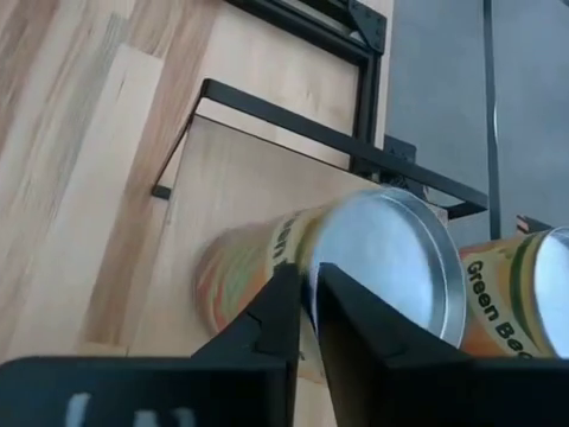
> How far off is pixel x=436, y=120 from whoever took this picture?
About 74.3 inches.
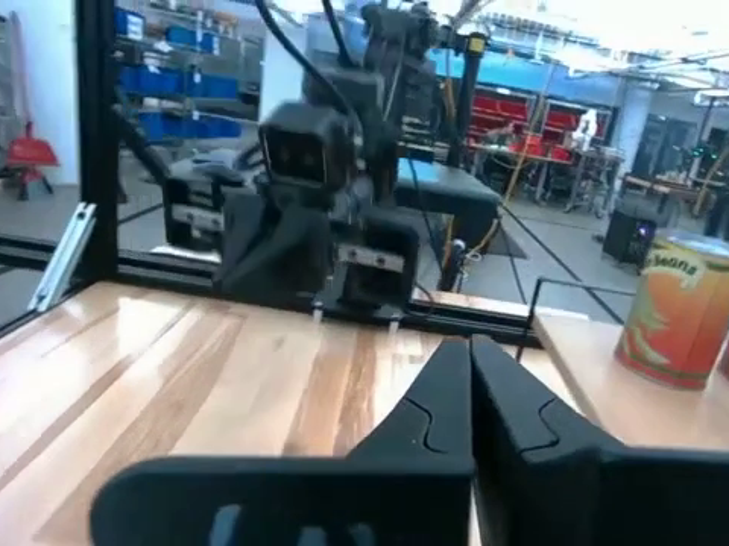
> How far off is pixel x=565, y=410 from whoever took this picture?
About 2.7 inches.
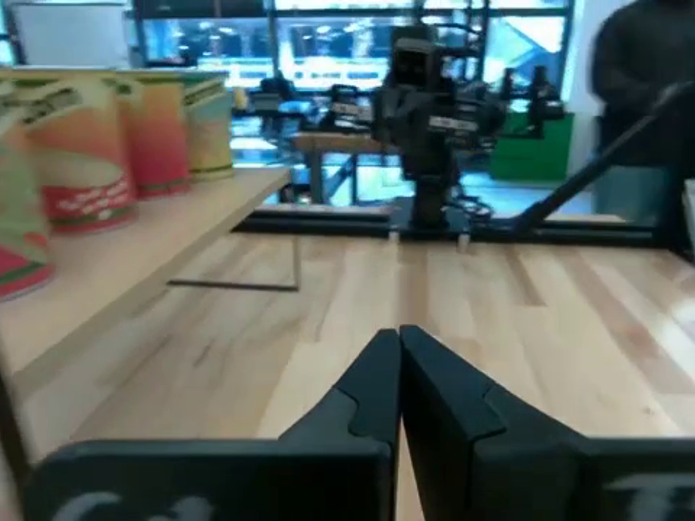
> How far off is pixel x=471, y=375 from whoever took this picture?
About 3.1 inches.
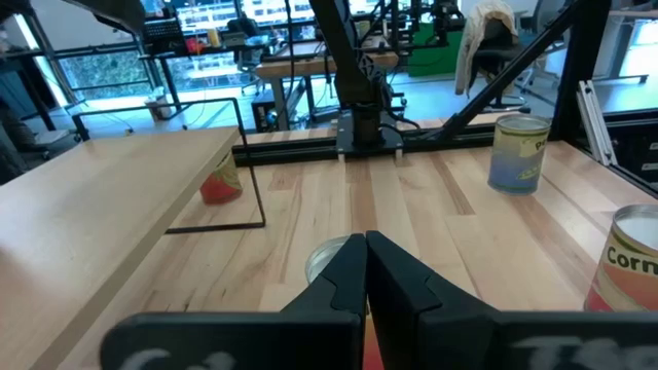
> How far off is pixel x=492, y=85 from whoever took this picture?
About 22.4 inches.
